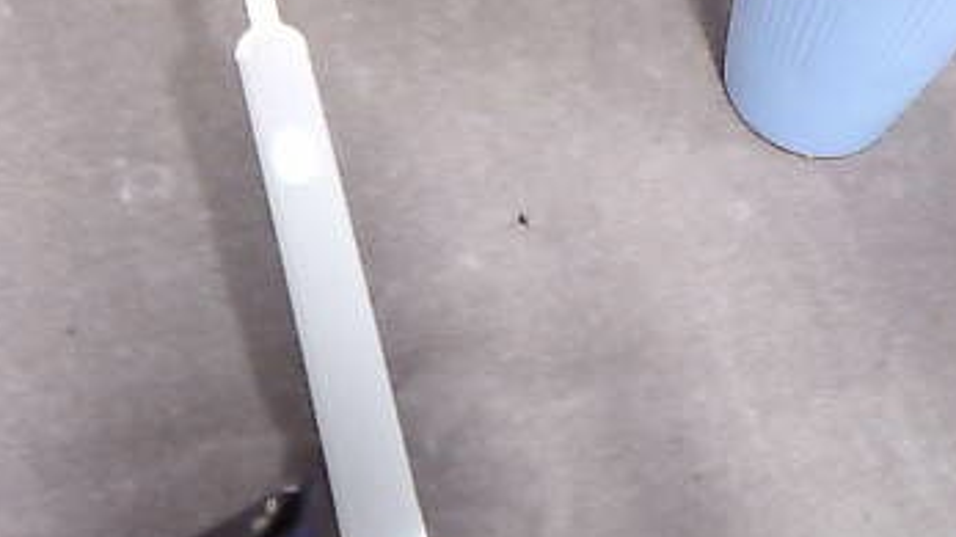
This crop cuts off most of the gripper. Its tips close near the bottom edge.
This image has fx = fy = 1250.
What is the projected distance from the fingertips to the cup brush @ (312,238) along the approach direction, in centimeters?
18.0 cm.
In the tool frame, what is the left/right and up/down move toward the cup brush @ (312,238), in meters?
Left: 0.087 m, down: 0.031 m.
